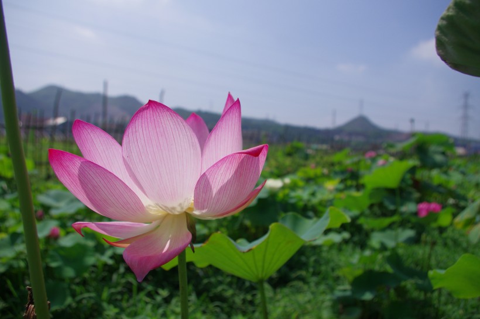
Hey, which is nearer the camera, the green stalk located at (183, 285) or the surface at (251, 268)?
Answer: green stalk located at (183, 285)
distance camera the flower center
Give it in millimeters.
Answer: 412
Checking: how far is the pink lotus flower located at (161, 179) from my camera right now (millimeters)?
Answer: 399
